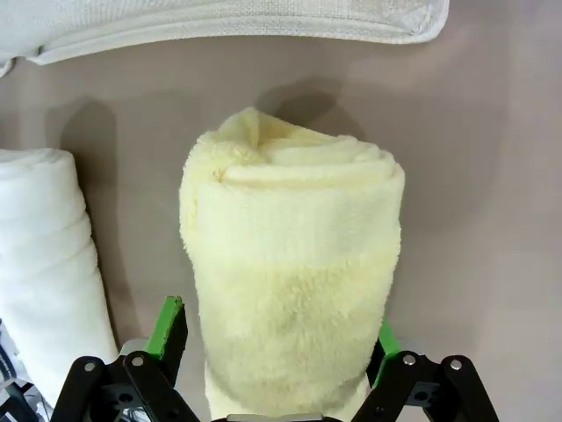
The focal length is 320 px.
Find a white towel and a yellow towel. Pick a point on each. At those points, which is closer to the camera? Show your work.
White towel: pixel (44, 247), depth ≈ 14.5 cm
Yellow towel: pixel (294, 265), depth ≈ 8.1 cm
Compare the depths: 8.1 < 14.5
Closer to the camera: yellow towel
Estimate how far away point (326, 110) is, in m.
0.134
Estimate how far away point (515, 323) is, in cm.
14.0
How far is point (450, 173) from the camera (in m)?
0.128
